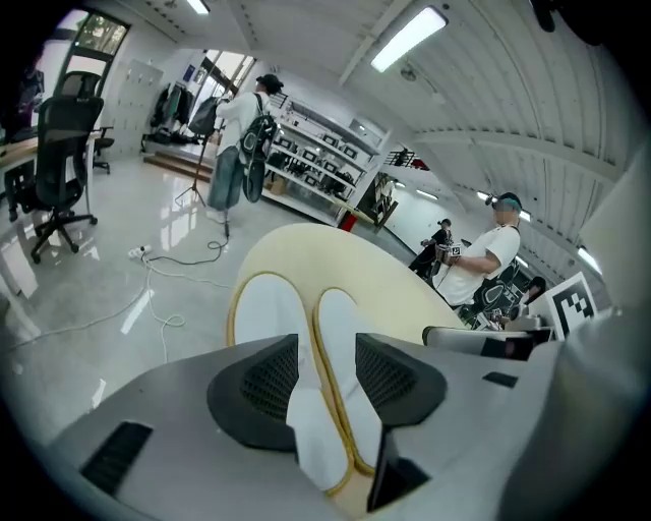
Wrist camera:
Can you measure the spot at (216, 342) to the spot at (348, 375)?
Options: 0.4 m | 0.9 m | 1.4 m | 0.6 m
0.9 m
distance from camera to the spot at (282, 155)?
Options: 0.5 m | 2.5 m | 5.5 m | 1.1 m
2.5 m
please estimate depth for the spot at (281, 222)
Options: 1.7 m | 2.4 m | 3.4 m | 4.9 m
2.4 m
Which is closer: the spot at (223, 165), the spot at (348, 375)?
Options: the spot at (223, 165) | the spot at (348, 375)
the spot at (348, 375)
